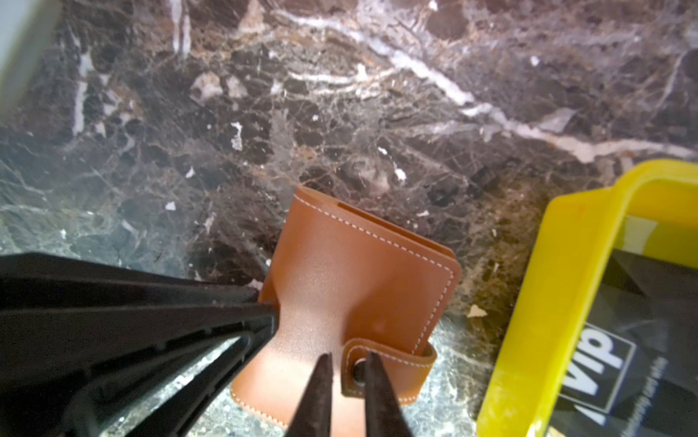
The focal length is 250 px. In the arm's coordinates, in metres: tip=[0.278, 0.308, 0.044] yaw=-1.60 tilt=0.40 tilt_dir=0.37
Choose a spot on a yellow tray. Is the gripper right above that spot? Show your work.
Yellow tray: pixel (585, 226)
Going straight down, the gripper lands at: (345, 359)
Error right in the picture ≈ 0.077 m
Error up in the picture ≈ 0.052 m
Picture right, in the arm's axes = (cos(yaw), sin(yaw)) = (cos(-1.60), sin(-1.60)) = (-0.029, -1.000)
Picture up, in the arm's axes = (-sin(yaw), cos(yaw)) = (1.000, -0.029)
Move = error right × picture right + error up × picture up = 0.077 × (-0.029, -1.000) + 0.052 × (1.000, -0.029) = (0.050, -0.079) m
Target = tip + move = (0.278, 0.308) + (0.050, -0.079) = (0.328, 0.229) m
Distance to move = √(0.050² + (-0.079)²) = 0.093 m
Lined up (within 0.02 m)? 0.093 ≥ 0.02, so no
